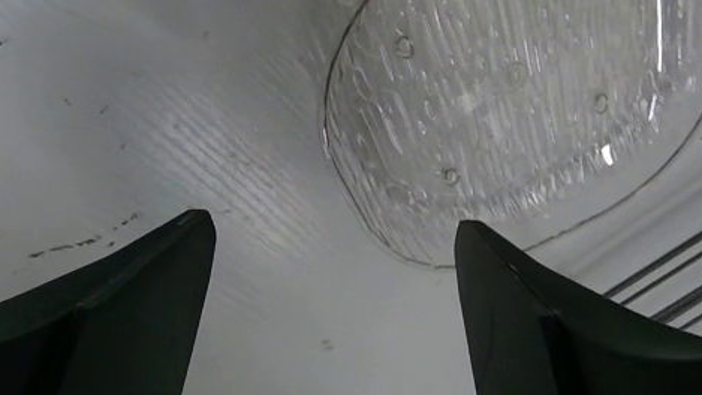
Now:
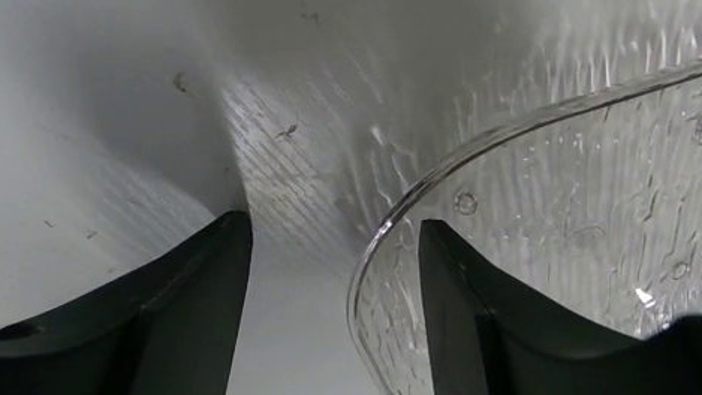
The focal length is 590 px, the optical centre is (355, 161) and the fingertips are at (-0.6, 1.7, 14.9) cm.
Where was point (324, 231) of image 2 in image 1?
[293, 89]
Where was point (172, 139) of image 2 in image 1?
[160, 9]
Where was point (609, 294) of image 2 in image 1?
[548, 137]
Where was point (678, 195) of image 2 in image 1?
[581, 28]
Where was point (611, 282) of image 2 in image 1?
[546, 123]
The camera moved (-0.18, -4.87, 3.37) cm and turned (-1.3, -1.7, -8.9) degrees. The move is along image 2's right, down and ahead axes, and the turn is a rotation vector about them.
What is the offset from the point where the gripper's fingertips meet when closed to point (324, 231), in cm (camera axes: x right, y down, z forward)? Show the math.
Match in image 1: (293, 89)
Lens distortion: small
Corrected for the turn = (293, 89) rotated by (1.3, 1.7, 8.9) degrees = (323, 68)
Shift in y = 68 - 231 = -163 px
Pixels from centre = 68 - 161 = -93 px
Depth = (focal length * move down - pixels from centre * move ahead) / shift = (590 * (-4.87) - (-93) * 3.37) / (-163) = (-2873.3 - (-313.41)) / (-163) = -2559.89 / (-163) = 15.7 cm
Right of the camera = (x - centre x) * depth / focal length = (324 - 355) * 15.7 / 590 = -0.8 cm
Down from the camera = (y - centre y) * depth / focal length = (231 - 161) * 15.7 / 590 = 1.9 cm
Offset = (right, down, depth) - fingertips = (-0.8, 1.9, 15.7) - (-0.6, 1.7, 14.9) = (-0.2, 0.2, 0.8) cm
Would closing now pinch that exact spot? yes
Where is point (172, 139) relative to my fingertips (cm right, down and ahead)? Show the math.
Match in image 1: (160, 9)
Lens distortion: small
Corrected for the turn = (160, 9) rotated by (1.3, 1.7, 8.9) degrees = (205, -31)
Shift in y = -31 - 139 = -170 px
Pixels from centre = -31 - 161 = -192 px
Depth = (focal length * move down - pixels from centre * move ahead) / shift = (590 * (-4.87) - (-192) * 3.37) / (-170) = (-2873.3 - (-647.04)) / (-170) = -2226.26 / (-170) = 13.1 cm
Right of the camera = (x - centre x) * depth / focal length = (172 - 355) * 13.1 / 590 = -4.1 cm
Down from the camera = (y - centre y) * depth / focal length = (139 - 161) * 13.1 / 590 = -0.5 cm
Offset = (right, down, depth) - fingertips = (-4.1, -0.5, 13.1) - (-0.6, 1.7, 14.9) = (-3.5, -2.2, -1.8) cm
Would closing now pinch that exact spot? no
